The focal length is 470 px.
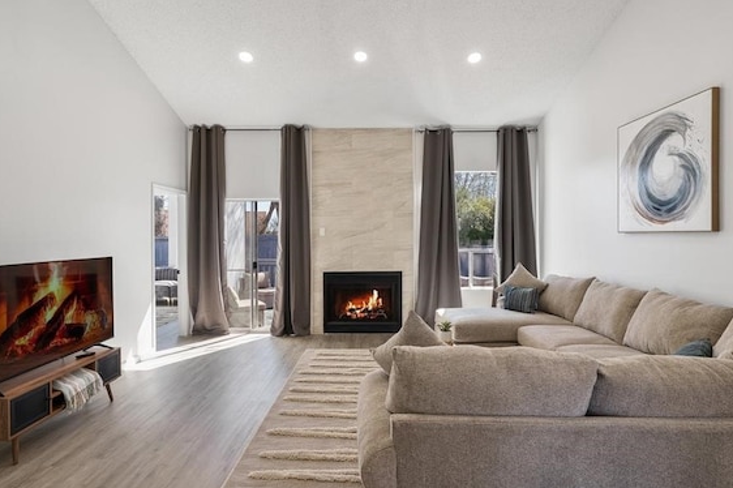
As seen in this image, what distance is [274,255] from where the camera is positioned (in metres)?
6.53

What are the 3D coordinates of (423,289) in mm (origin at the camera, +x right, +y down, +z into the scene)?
(766, 605, 6380)

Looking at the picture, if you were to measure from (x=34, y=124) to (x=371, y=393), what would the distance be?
3202mm

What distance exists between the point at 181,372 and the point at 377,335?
258cm

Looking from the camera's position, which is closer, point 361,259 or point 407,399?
point 407,399

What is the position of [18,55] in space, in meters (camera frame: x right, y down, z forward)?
(-2.47, -1.34, 3.33)

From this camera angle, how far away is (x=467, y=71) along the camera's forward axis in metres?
5.15

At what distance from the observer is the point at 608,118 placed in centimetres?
456

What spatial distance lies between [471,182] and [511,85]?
1.52m

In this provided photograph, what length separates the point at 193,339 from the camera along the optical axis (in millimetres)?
6037

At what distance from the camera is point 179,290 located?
639 cm

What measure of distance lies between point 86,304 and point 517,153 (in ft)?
17.4

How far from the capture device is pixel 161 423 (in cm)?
336

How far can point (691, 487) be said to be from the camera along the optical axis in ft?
5.30

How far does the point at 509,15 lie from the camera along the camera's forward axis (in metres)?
4.28

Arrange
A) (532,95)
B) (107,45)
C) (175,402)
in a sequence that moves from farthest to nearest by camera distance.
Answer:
(532,95) → (107,45) → (175,402)

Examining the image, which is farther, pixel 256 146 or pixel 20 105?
pixel 256 146

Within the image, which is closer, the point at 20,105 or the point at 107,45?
the point at 20,105

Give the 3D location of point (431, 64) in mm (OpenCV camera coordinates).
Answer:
(697, -1937, 5049)

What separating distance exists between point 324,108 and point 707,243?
170 inches

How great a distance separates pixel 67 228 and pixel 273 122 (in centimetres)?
311

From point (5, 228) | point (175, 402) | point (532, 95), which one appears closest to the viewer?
point (5, 228)

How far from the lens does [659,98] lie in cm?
376
